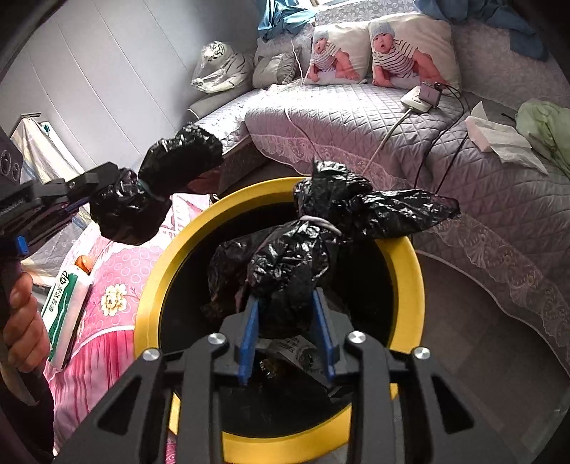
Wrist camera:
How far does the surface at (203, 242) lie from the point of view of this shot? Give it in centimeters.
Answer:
Somewhere near 25.4 centimeters.
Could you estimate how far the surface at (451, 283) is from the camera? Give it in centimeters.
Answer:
I'd estimate 48.2 centimeters.
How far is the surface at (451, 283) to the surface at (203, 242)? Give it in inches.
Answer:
Roughly 24.5 inches in a straight line.
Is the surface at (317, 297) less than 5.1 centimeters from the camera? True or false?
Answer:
false
